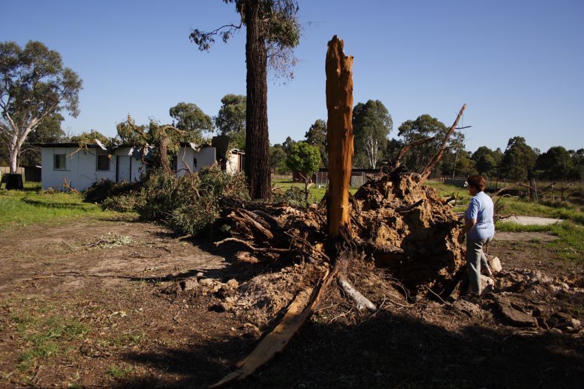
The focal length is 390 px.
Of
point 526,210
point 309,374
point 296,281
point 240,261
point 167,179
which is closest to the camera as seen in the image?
point 309,374

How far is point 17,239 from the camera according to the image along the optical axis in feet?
29.1

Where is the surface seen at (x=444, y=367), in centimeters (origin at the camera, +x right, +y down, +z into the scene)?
(125, 142, 320)

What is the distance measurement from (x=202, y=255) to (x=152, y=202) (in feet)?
17.4

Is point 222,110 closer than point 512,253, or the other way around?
point 512,253

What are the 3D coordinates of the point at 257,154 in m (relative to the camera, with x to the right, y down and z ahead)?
(-1.08, -1.27, 12.29)

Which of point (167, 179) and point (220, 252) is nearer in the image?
point (220, 252)

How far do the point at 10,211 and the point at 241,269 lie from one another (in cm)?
1080

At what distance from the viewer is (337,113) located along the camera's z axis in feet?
15.5

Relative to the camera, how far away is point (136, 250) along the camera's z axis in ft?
26.3

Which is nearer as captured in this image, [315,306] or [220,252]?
[315,306]

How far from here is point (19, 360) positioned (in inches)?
137

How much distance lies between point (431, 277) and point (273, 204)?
4.14 m

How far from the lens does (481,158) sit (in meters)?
55.5

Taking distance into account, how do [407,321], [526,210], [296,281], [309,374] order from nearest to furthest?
[309,374], [407,321], [296,281], [526,210]

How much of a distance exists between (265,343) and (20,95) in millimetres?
46207

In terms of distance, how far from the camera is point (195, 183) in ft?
37.8

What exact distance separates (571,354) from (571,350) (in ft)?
0.19

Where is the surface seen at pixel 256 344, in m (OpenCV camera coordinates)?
(-0.35, 1.46, 3.80)

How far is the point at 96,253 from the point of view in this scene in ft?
25.0

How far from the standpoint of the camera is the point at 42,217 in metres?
12.2

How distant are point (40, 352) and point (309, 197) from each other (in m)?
9.25

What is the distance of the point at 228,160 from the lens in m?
18.0
